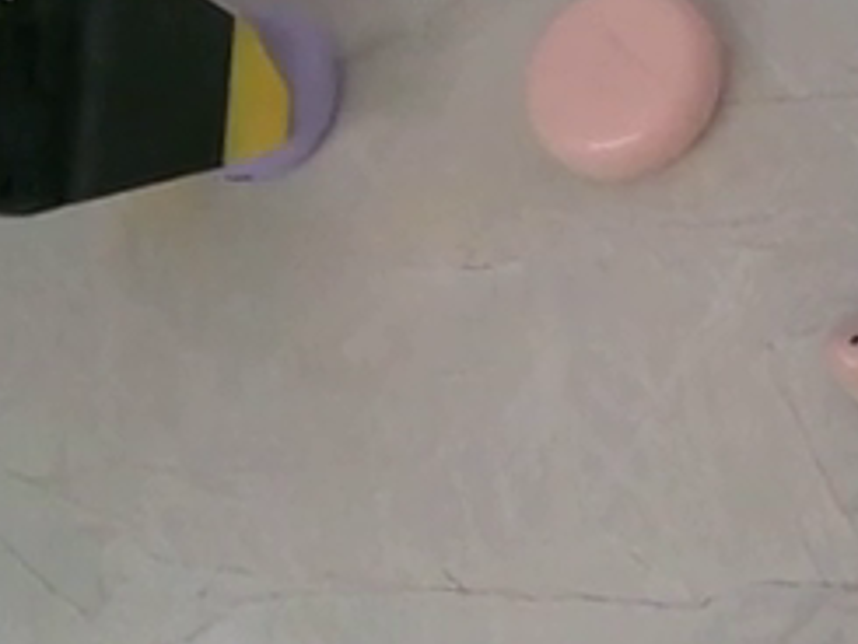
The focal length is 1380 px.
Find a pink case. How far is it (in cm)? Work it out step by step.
Pixel: (628, 75)
Opposite edges: (527, 78), (726, 78)
Size in pixels = 726 - 527 = 199 px
Actual size: about 4.9 cm
Depth = focal length * actual size / size in pixels = 1380 * 4.9 / 199 = 34.0 cm
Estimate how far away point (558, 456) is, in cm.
32.4
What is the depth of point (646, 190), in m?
0.334
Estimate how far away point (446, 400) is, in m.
0.341
